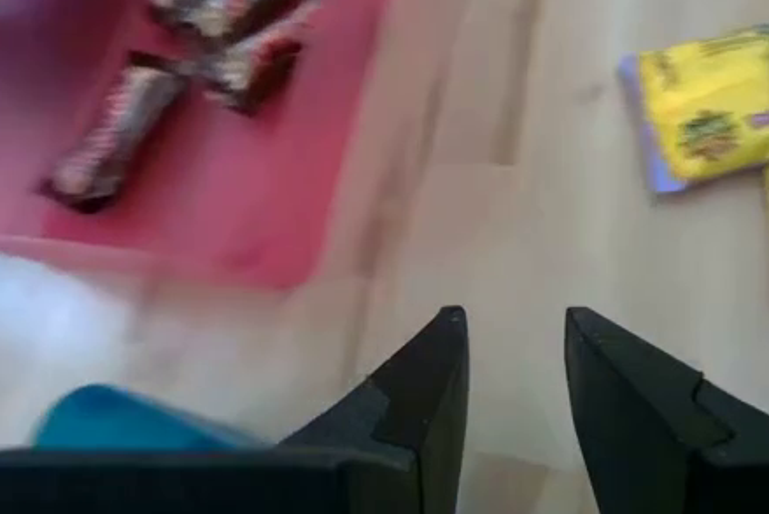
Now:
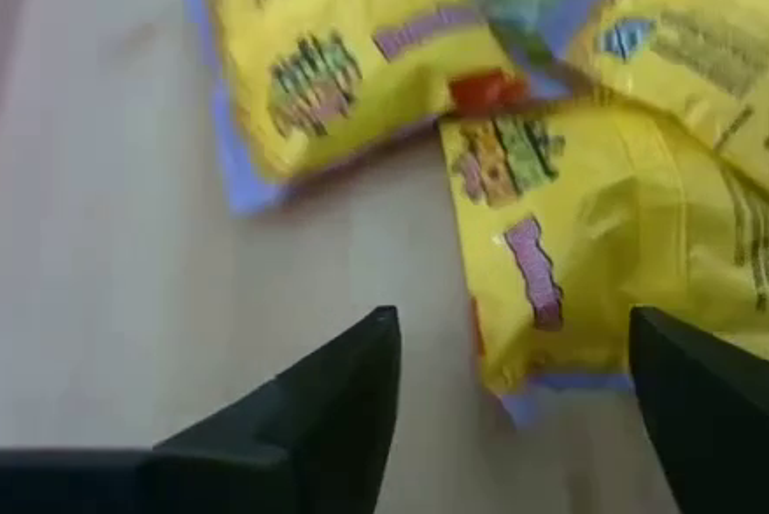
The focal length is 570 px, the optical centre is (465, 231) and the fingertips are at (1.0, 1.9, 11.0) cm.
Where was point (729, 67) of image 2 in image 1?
out of view
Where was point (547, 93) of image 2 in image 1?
out of view
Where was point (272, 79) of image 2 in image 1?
[682, 129]
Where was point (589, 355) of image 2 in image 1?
out of view
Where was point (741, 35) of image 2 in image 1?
out of view
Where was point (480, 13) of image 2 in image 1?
out of view
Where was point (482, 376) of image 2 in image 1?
out of view
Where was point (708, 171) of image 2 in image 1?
out of view
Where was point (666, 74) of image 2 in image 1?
out of view
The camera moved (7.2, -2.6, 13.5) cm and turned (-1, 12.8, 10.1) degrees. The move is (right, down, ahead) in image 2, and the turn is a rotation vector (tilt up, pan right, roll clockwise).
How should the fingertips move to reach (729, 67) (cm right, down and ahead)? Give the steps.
Match in image 1: out of view, so can't triangulate
Estimated depth ≈ 12.0 cm
Right of the camera = (x − centre x) × depth ÷ focal length = (729 − 465) × 12.0 ÷ 570 = 5.6 cm
Down from the camera = (y − centre y) × depth ÷ focal length = (67 − 231) × 12.0 ÷ 570 = -3.5 cm
Offset = (right, down, depth) − fingertips = (5.6, -3.5, 12.0) − (1.0, 1.9, 11.0) = (4.6, -5.4, 1.0) cm
Is that point where the fingertips would close? no
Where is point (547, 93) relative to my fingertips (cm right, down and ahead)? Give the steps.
Match in image 1: out of view, so can't triangulate
Estimated depth ≈ 12.5 cm
Right of the camera = (x − centre x) × depth ÷ focal length = (547 − 465) × 12.5 ÷ 570 = 1.8 cm
Down from the camera = (y − centre y) × depth ÷ focal length = (93 − 231) × 12.5 ÷ 570 = -3.0 cm
Offset = (right, down, depth) − fingertips = (1.8, -3.0, 12.5) − (1.0, 1.9, 11.0) = (0.8, -4.9, 1.5) cm
Is that point where the fingertips would close? no
